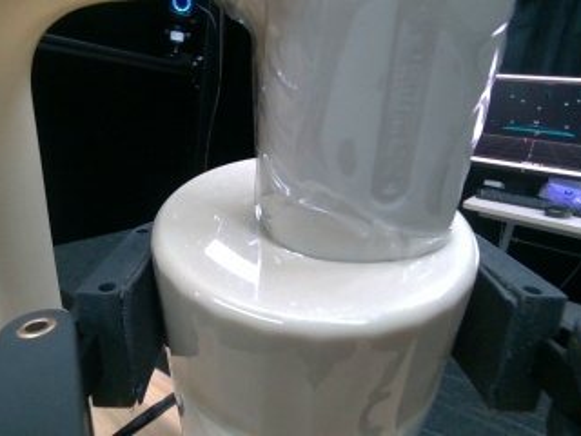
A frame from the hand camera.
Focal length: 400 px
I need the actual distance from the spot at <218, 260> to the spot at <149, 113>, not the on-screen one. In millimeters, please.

1381

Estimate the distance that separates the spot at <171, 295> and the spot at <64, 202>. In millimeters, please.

1297

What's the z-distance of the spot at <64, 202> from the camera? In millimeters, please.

1172

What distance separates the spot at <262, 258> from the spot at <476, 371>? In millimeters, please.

49

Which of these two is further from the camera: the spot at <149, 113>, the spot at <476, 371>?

spot at <149, 113>

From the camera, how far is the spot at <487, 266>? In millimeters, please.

80

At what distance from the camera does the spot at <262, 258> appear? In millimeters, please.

69

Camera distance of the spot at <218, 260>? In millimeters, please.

68

